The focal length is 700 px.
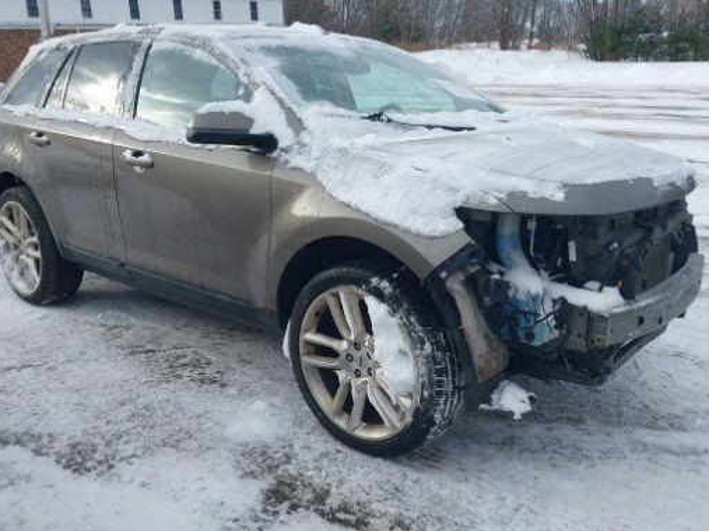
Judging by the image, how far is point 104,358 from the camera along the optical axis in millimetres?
3934

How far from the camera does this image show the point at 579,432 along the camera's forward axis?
10.2 ft

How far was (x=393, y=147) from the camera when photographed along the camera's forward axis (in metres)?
2.91

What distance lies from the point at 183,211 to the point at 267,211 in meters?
0.58

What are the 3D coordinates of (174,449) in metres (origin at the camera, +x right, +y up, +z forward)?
(-0.78, -0.79, 3.01)

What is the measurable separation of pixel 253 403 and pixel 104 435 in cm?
69

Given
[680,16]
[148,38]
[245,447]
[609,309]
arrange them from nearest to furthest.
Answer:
1. [609,309]
2. [245,447]
3. [148,38]
4. [680,16]

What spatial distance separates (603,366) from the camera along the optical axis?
266 cm

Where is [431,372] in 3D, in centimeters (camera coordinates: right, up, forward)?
(29, -40, 262)

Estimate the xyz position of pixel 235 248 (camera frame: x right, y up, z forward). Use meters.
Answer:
(-0.56, 0.08, 3.28)

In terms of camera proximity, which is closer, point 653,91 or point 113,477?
point 113,477

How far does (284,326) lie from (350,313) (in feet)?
1.81

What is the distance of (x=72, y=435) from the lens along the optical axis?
10.2 feet

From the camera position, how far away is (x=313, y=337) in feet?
9.84

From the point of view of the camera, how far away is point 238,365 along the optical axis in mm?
3820

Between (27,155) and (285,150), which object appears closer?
(285,150)

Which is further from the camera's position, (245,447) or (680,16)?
(680,16)

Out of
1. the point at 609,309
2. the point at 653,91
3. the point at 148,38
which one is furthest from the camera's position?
the point at 653,91

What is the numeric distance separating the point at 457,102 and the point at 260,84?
126 cm

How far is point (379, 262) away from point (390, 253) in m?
0.11

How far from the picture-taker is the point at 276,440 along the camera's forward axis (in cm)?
307

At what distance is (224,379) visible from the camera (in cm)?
365

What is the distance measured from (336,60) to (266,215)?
1121mm
